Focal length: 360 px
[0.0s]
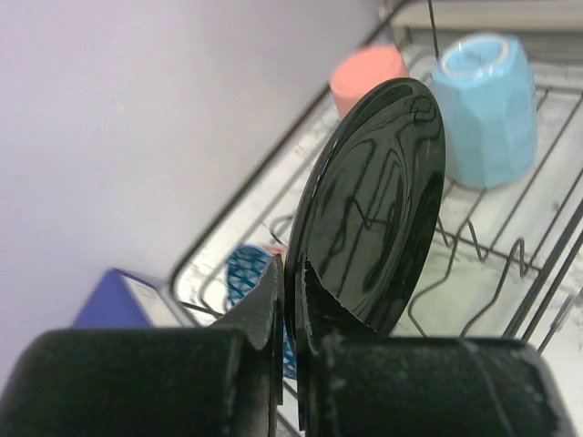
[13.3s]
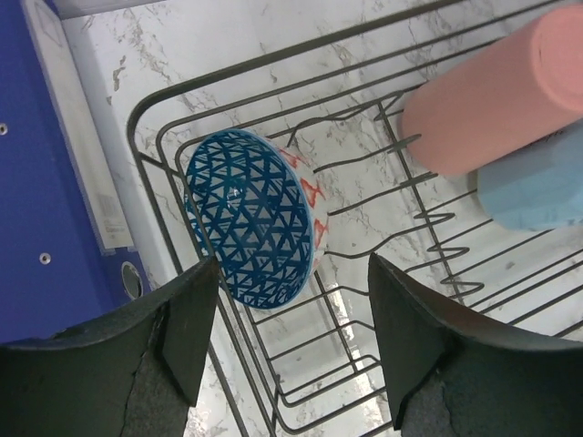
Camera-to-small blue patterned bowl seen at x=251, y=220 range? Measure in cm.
roughly 28.2 centimetres
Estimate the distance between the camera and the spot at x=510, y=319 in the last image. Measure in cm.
roughly 34.1 centimetres
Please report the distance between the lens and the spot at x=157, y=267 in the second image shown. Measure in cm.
roughly 29.2 centimetres
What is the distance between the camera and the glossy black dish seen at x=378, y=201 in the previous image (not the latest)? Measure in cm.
roughly 18.8 centimetres
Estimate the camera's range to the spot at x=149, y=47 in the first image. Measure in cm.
roughly 35.4 centimetres
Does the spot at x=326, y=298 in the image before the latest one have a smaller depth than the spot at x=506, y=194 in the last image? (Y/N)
Y
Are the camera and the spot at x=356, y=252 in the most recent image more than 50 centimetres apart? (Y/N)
N
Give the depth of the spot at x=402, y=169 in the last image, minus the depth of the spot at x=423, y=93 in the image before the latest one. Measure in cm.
15.9 centimetres
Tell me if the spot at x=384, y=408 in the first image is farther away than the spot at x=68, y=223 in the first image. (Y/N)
N
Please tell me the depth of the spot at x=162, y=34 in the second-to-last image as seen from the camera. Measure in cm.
roughly 35.6 centimetres
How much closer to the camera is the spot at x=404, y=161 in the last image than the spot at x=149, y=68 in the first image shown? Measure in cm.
5.0 centimetres
